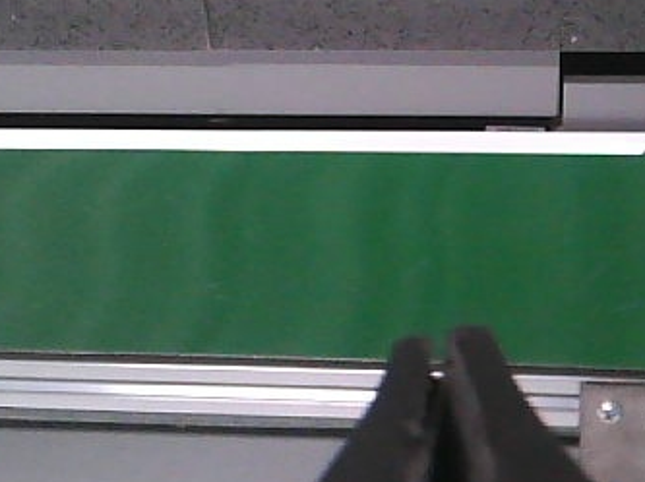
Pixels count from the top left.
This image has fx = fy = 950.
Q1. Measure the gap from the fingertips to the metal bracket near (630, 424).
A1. Distance is 196 millimeters.

